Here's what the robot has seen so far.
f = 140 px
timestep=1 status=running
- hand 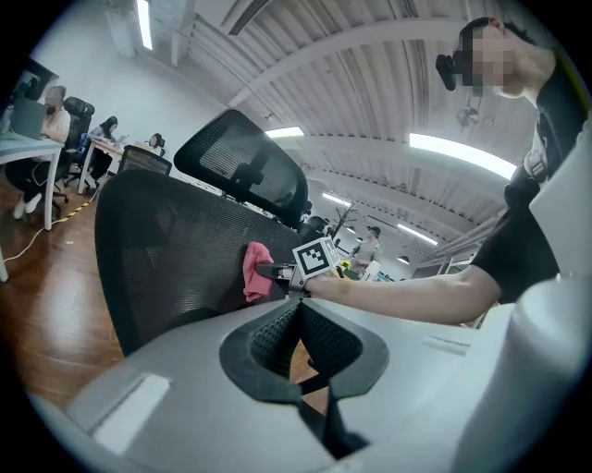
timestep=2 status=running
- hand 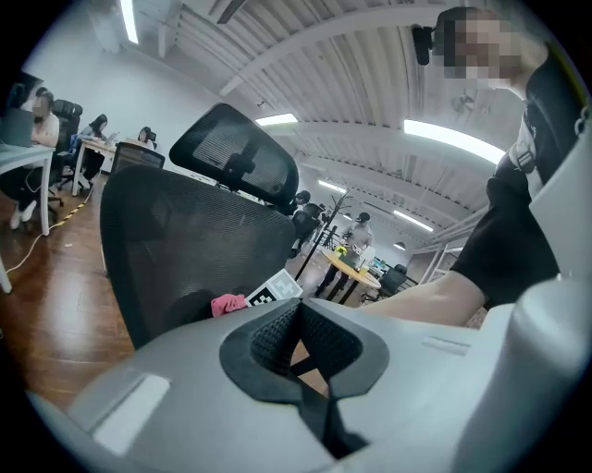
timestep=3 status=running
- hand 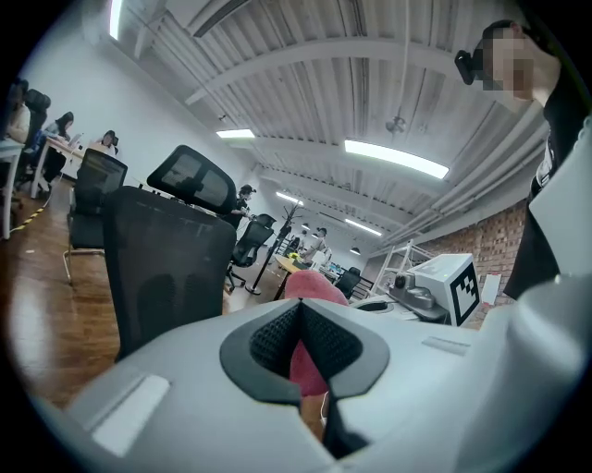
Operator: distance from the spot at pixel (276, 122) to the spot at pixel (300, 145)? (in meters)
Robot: 0.65 meters
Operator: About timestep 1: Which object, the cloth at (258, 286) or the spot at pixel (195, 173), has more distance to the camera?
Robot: The cloth at (258, 286)
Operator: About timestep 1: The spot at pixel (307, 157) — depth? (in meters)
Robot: 3.84 meters
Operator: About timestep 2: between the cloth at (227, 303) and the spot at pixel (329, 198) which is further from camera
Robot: The spot at pixel (329, 198)
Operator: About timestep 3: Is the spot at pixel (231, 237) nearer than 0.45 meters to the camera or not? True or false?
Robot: False
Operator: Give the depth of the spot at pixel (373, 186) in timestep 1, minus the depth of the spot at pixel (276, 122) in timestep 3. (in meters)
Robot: 0.91 meters
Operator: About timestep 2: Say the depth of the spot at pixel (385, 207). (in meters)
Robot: 3.76 meters
